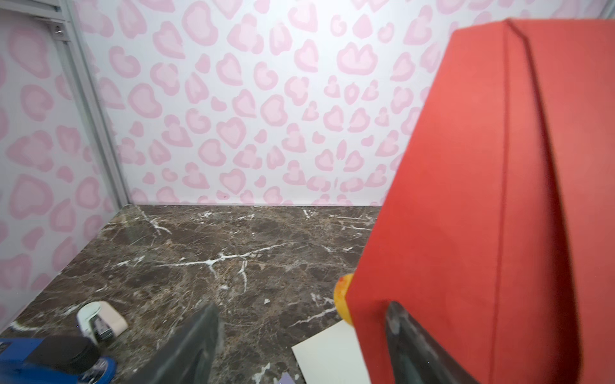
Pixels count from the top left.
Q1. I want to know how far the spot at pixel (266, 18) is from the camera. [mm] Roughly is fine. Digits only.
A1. 453

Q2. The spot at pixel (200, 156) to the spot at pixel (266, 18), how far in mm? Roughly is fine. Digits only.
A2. 337

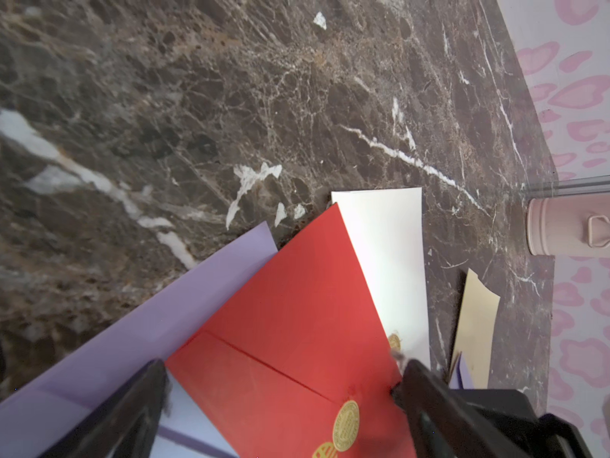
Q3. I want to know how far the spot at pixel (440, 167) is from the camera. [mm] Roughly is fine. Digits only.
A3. 252

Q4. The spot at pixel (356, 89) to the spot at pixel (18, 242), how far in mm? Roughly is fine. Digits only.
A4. 181

